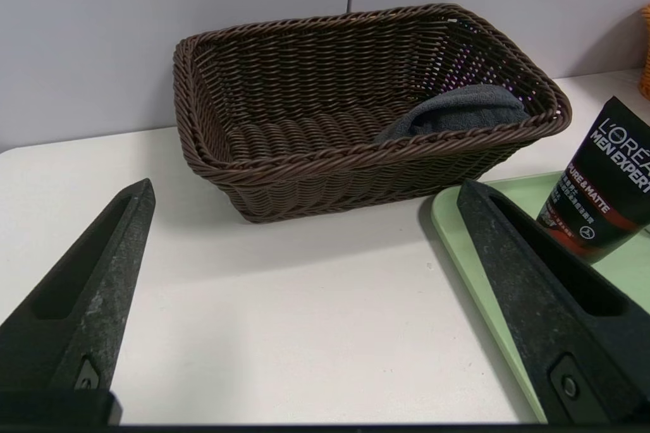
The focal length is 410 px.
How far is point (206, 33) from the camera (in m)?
0.390
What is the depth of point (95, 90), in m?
0.422
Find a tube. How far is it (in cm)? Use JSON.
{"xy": [607, 181], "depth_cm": 25.8}
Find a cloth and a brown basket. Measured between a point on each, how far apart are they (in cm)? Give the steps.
Cloth: pixel (456, 110), depth: about 32.8 cm
Brown basket: pixel (312, 167), depth: about 27.2 cm
Difference across the image: about 13.3 cm
Depth difference = 32.8 - 27.2 = 5.6 cm
Straight-line distance = sqrt(difference across the image^2 + depth difference^2) = sqrt(13.3^2 + 5.6^2) = 14.4 cm
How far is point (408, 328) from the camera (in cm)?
29.8
